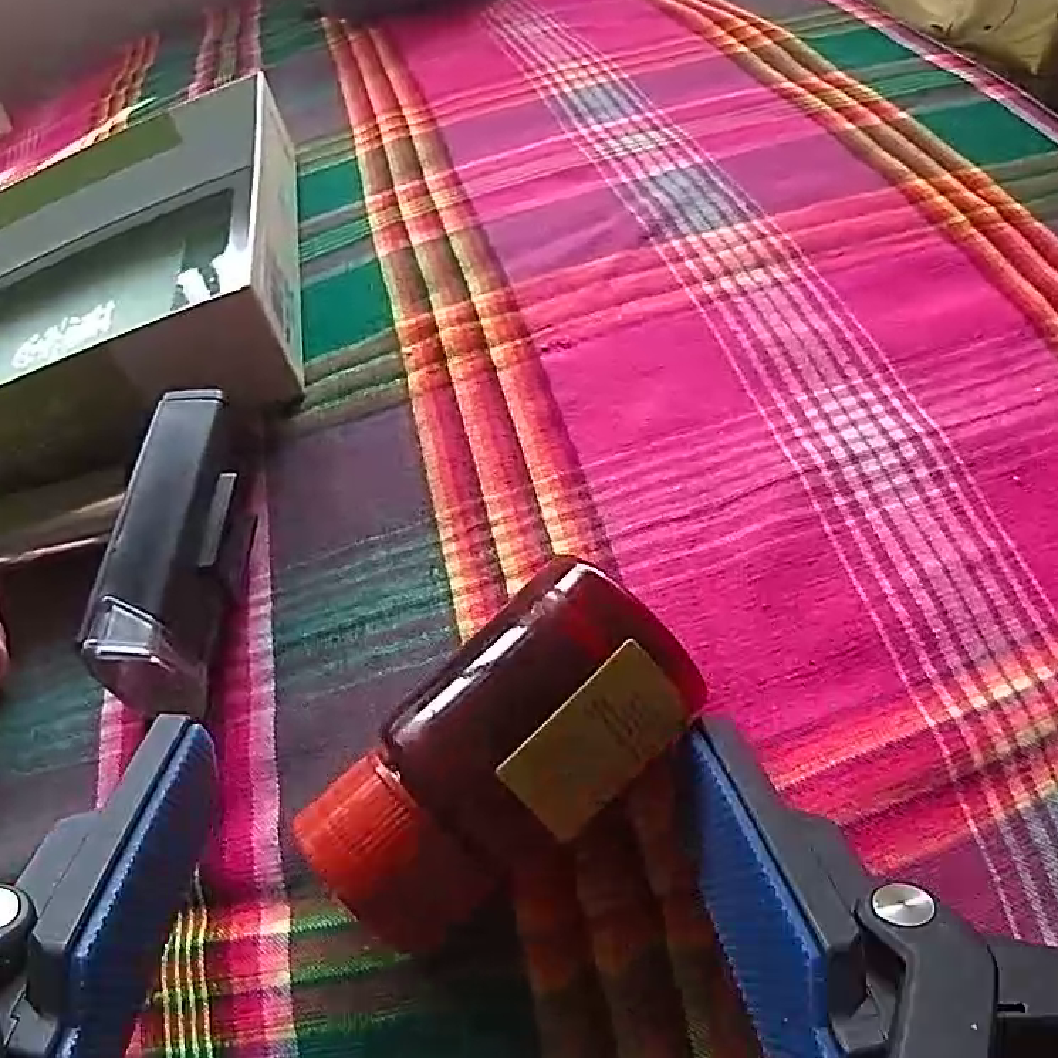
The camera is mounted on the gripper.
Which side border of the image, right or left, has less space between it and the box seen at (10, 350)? left
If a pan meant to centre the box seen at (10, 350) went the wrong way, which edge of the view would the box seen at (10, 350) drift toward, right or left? left
